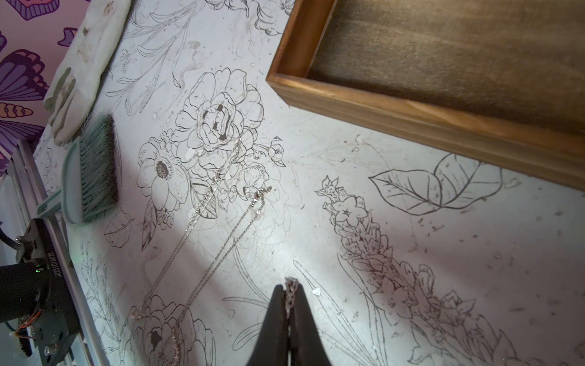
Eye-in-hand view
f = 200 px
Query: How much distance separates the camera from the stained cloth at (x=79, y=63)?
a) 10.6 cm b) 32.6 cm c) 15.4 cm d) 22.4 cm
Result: b)
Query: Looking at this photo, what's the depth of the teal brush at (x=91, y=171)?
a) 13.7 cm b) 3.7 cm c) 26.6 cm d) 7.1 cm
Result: c)
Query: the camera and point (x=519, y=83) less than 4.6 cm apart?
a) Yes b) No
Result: b)
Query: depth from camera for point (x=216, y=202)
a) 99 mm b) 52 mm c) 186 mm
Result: c)
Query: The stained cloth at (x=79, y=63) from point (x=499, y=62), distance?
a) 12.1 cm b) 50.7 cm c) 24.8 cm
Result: b)
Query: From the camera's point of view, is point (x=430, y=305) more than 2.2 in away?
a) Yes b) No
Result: a)
